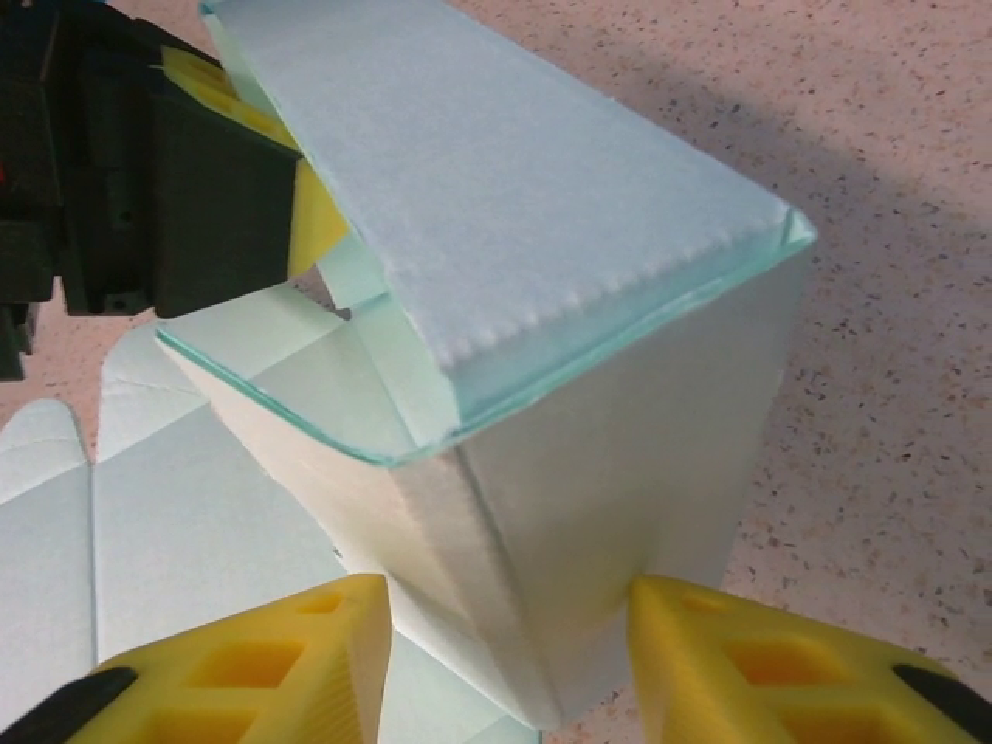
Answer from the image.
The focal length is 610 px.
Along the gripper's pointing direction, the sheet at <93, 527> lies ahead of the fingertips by 8 cm.
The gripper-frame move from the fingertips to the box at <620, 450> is 1 cm right, 4 cm up and 1 cm back.
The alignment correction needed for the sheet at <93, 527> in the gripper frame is 13 cm left and 6 cm down.
